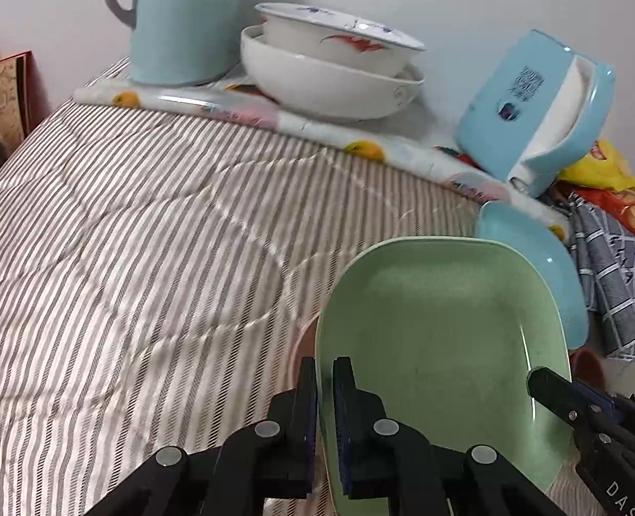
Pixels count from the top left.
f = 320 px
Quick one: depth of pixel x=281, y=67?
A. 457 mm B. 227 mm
B. 227 mm
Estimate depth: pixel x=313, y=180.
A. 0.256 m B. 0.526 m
A. 0.256 m
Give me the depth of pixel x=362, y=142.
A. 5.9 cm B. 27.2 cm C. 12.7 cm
B. 27.2 cm
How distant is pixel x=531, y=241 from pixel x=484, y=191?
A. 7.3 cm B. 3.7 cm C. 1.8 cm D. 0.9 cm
A. 7.3 cm
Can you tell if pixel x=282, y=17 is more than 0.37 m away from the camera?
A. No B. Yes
A. No
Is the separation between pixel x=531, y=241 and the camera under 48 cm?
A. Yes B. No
A. Yes
